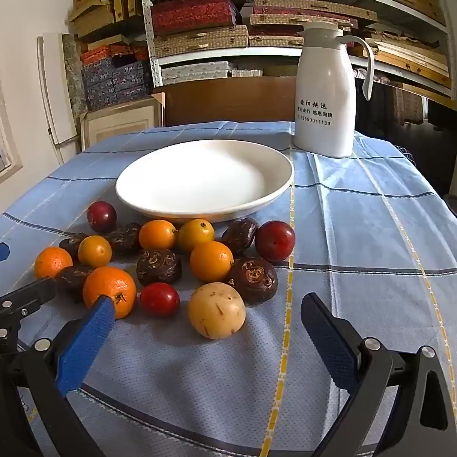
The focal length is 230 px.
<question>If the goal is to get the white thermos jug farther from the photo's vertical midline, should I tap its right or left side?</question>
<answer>Left</answer>
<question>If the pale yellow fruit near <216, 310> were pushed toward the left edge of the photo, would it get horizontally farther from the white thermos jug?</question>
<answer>Yes</answer>
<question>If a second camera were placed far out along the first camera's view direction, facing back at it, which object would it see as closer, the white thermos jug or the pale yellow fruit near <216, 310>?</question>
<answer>The white thermos jug</answer>
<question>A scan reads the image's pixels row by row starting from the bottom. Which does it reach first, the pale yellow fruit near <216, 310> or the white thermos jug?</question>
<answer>The pale yellow fruit</answer>
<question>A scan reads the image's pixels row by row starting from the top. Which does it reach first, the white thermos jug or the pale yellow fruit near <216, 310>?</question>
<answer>The white thermos jug</answer>
